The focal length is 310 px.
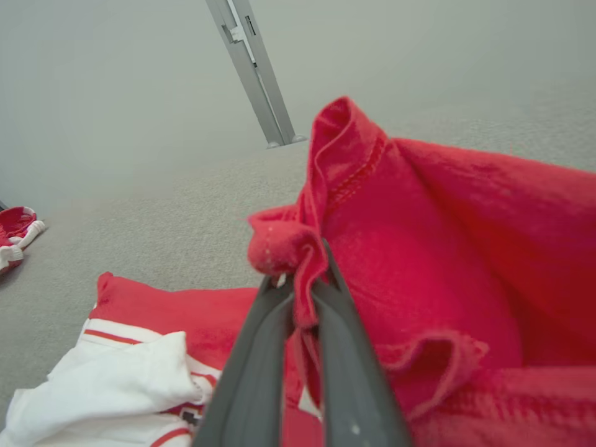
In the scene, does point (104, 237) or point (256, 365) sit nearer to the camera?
point (256, 365)

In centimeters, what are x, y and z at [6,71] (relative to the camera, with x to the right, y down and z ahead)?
(-70.0, -36.7, 68.5)

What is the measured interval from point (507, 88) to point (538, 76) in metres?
0.056

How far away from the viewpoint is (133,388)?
15.5cm

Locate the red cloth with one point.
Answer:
(297, 266)

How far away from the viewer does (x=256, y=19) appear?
582 mm

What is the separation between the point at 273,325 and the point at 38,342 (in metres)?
0.307

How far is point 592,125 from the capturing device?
9.69 inches

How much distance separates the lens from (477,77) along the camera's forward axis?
0.604 meters

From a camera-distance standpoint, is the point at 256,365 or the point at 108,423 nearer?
the point at 256,365

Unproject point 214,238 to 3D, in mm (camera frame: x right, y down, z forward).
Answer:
(-78, 14, 283)

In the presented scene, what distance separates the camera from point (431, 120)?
0.331 metres

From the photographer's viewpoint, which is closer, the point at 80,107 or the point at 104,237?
the point at 104,237

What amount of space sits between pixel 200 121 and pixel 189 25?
0.202 metres

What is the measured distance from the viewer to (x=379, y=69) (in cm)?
61.6

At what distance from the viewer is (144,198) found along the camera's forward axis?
1.367 ft

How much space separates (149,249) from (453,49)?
2.068 feet

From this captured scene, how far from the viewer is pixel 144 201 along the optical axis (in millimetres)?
409
